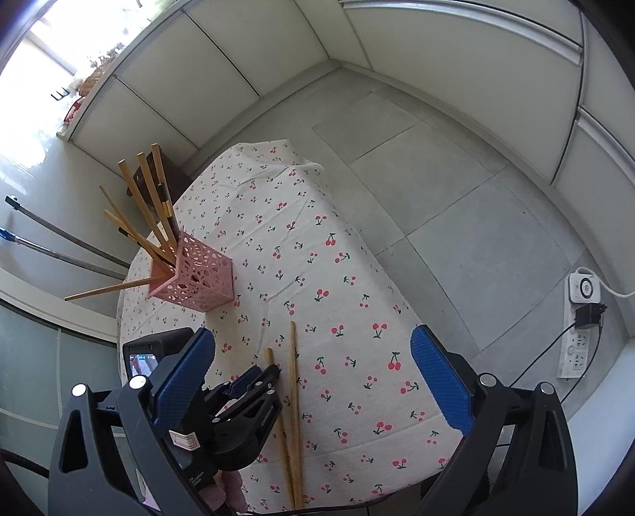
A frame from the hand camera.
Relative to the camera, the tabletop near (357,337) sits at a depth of 23 cm.
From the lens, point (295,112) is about 93 cm away.
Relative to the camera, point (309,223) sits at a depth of 31 cm.
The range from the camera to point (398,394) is 19 cm.
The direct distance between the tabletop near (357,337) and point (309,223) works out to 16 cm.
